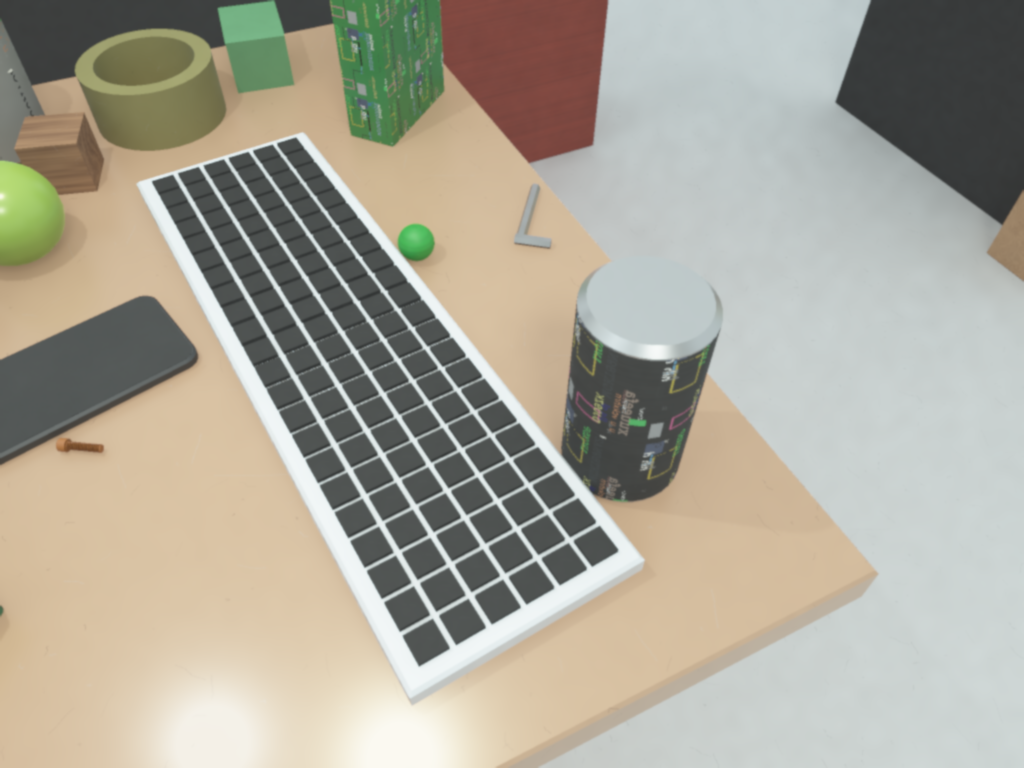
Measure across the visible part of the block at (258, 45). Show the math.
Real size ≈ 4.8 cm
Edge pixels: (227, 52), (285, 40)
Size in pixels = √((285 − 227)² + (52 − 40)²) = 59 px
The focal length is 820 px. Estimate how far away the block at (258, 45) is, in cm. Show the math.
Depth = focal length × real size / size in pixels = 820 × 4.8 / 59 = 66.7 cm
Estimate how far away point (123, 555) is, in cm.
41.6
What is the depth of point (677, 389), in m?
0.369
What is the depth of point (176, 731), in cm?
36.1
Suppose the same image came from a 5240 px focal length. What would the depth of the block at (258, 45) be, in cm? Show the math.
Depth = focal length × real size / size in pixels = 5240 × 4.8 / 59 = 426.3 cm
